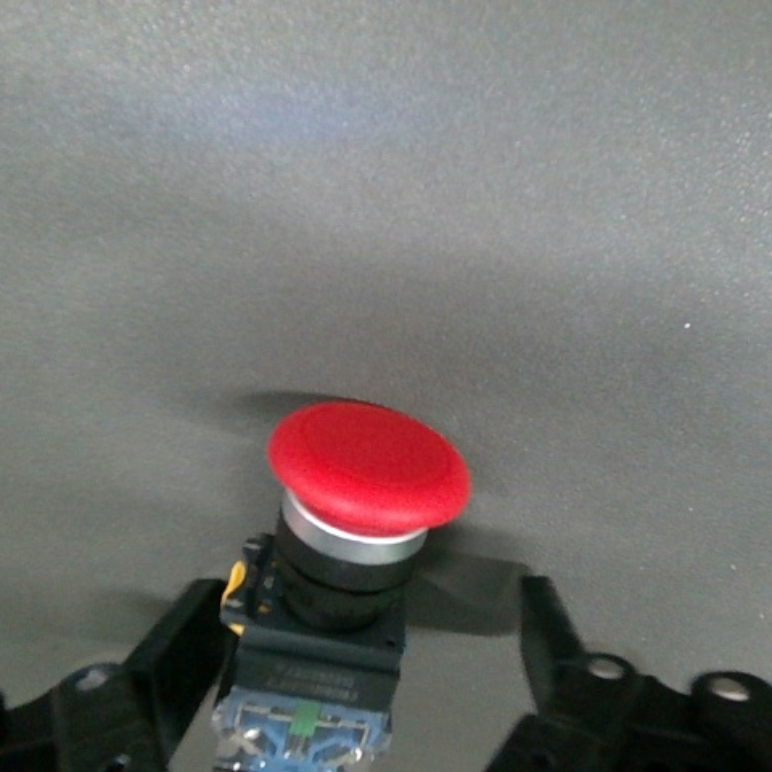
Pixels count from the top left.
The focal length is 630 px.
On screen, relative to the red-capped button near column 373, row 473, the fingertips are lower.
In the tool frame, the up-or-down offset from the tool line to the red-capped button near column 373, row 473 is 5.2 cm up.
